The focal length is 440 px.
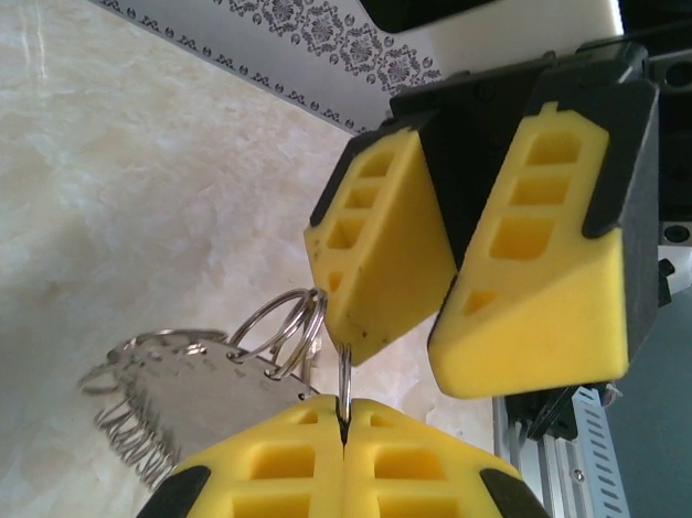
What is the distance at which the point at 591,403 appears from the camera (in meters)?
0.438

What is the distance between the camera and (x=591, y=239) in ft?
0.245

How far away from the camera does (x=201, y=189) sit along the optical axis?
0.414 meters

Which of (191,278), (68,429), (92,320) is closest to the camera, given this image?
(68,429)

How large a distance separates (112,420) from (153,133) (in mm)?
291

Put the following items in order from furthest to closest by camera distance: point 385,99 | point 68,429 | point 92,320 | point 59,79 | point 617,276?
point 385,99 > point 59,79 > point 92,320 > point 68,429 > point 617,276

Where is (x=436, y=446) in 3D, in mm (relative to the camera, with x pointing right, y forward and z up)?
(15, 71, -31)

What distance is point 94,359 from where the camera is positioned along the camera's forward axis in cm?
27.8

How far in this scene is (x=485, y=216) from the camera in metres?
0.090

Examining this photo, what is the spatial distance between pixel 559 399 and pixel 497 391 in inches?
14.48

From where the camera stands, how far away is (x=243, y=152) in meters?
0.474

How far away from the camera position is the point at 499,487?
0.196 ft

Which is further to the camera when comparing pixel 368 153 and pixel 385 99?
pixel 385 99

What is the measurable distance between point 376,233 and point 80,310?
26.9cm

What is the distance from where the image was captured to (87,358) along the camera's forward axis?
277 millimetres

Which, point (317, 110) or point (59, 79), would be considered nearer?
point (59, 79)

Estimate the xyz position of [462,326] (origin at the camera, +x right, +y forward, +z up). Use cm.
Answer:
(2.1, 7.9, -1.2)

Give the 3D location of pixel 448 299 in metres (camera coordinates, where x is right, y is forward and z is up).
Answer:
(0.020, 0.084, -0.008)

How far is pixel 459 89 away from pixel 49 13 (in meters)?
0.575

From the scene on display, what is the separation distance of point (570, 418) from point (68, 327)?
42.3 centimetres

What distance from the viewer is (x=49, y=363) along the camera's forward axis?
0.266 meters

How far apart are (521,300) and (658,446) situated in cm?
49.4

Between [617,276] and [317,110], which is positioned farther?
[317,110]
